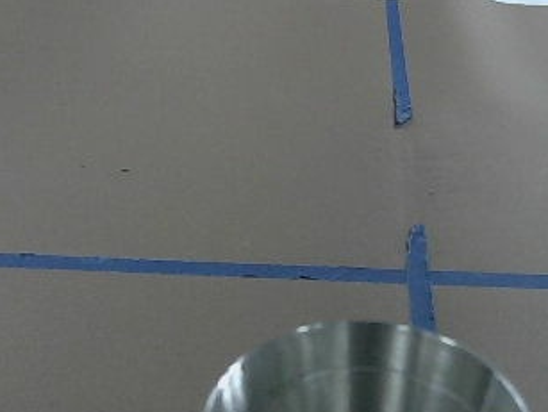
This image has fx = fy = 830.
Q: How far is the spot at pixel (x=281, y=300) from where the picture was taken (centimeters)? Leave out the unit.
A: 33.8
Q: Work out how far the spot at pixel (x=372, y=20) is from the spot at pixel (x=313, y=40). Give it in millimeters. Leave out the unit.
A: 69
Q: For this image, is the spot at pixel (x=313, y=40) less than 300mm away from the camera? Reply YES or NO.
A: NO.
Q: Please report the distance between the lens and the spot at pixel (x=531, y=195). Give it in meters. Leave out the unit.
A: 0.409
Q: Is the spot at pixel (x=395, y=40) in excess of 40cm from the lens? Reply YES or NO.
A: YES.
